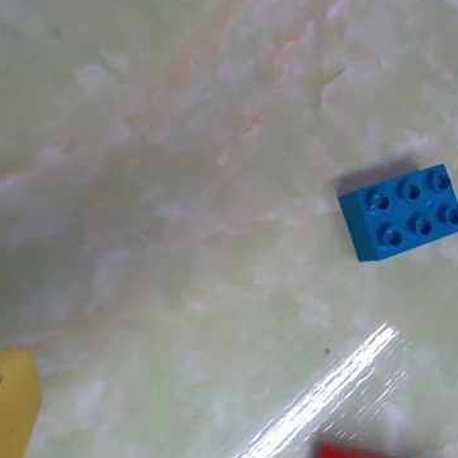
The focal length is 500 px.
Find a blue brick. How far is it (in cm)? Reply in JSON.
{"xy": [398, 215], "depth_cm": 22.0}
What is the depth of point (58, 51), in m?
0.21
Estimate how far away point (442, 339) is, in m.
0.23
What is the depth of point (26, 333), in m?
0.19
